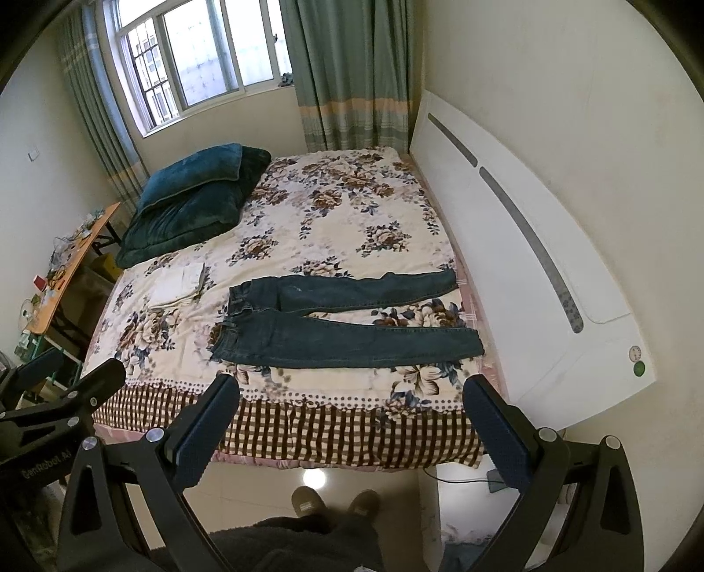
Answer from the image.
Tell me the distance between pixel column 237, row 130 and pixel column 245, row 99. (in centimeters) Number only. 30
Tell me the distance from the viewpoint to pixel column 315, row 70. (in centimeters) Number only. 140
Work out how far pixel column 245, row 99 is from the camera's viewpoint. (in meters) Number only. 1.63
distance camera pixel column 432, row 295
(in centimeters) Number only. 96
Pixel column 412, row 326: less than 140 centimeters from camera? Yes
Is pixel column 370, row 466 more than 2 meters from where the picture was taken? No
